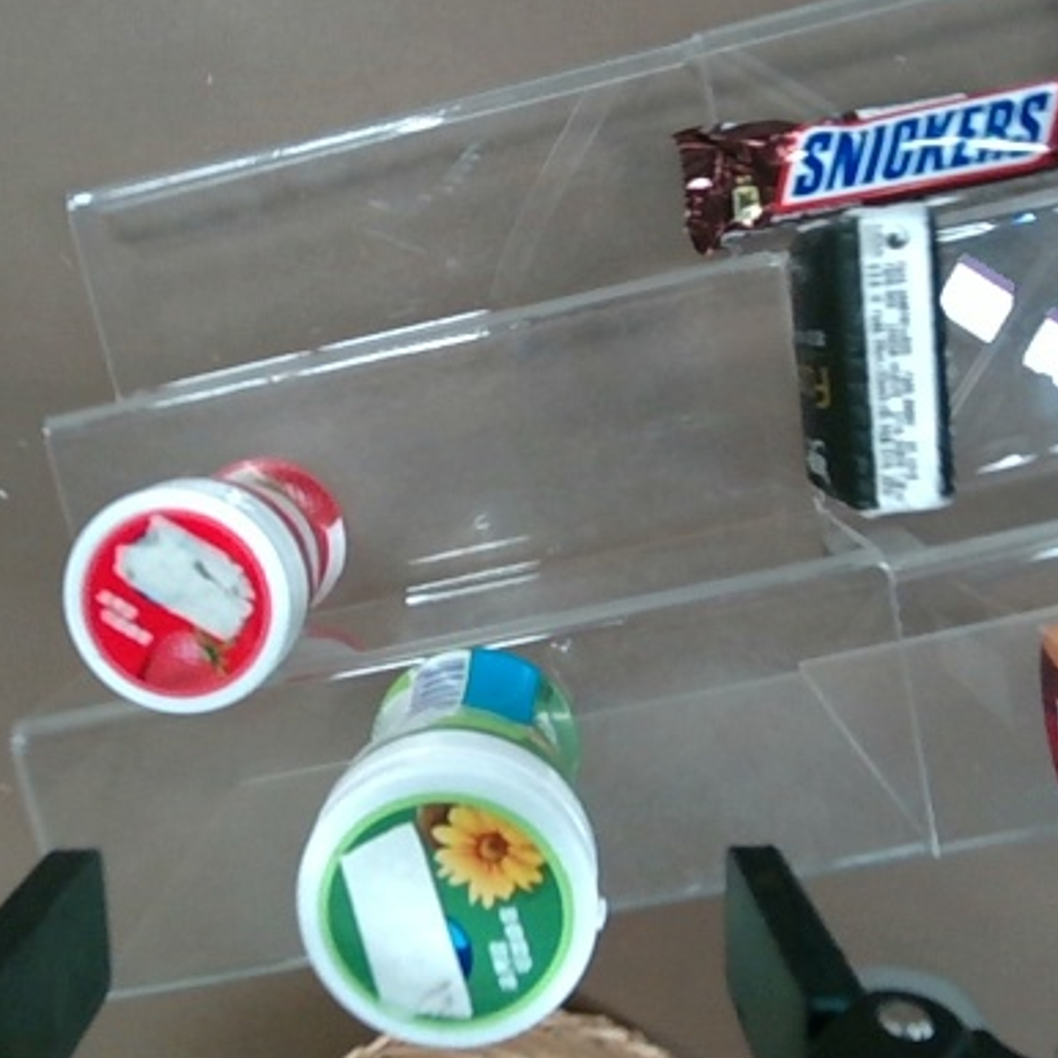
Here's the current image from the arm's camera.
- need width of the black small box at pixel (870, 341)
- 0.038 metres
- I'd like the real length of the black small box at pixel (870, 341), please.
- 0.076 metres
